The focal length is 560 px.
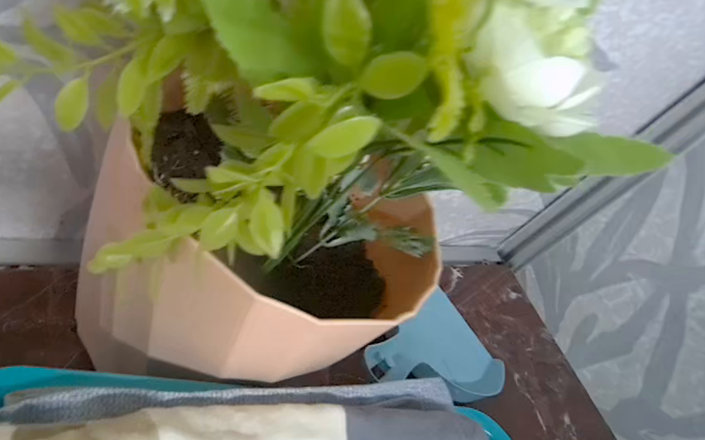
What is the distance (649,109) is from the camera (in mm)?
694

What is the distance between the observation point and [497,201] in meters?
0.208

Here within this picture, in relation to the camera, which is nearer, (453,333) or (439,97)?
(439,97)

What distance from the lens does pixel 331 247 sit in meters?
0.373

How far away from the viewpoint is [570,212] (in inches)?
30.83

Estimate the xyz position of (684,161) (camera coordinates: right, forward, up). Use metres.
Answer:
(0.347, 0.723, 0.062)

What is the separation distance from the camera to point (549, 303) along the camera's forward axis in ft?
2.699

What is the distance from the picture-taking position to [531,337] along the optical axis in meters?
0.717

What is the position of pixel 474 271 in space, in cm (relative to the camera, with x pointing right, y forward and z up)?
(13.4, 72.7, -5.7)

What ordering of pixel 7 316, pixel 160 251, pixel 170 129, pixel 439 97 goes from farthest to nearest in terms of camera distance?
pixel 7 316
pixel 170 129
pixel 160 251
pixel 439 97

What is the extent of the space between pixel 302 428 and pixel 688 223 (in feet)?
1.909

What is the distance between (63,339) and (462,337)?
40.6 centimetres

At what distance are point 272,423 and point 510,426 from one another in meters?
0.377

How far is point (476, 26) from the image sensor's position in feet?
0.564

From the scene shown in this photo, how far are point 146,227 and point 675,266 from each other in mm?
666

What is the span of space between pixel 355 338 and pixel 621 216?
57.3 centimetres

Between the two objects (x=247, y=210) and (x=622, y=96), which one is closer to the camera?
(x=247, y=210)

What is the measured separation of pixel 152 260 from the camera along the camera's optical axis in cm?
23.7

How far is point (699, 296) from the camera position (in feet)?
2.347

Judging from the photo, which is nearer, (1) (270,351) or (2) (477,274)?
(1) (270,351)

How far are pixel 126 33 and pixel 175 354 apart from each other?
165 millimetres

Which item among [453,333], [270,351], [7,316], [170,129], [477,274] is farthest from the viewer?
[477,274]

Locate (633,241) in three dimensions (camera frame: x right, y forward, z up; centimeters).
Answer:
(31.1, 75.7, -2.2)
